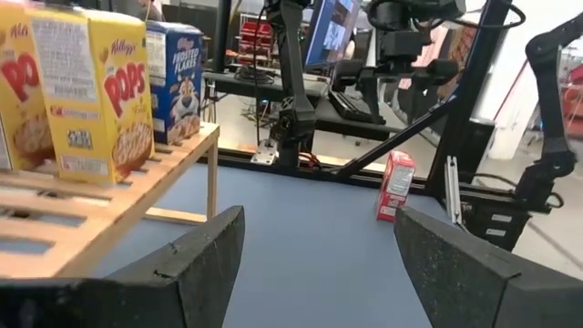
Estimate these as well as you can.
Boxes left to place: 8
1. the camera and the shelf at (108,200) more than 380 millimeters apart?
No
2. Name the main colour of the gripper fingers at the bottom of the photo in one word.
Black
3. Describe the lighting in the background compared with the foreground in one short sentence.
The background is brightly lit, while the gripper fingers in the foreground look dark.
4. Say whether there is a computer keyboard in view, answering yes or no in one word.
Yes
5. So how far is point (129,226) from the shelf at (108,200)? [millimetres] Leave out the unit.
25
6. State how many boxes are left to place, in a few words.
8 boxes
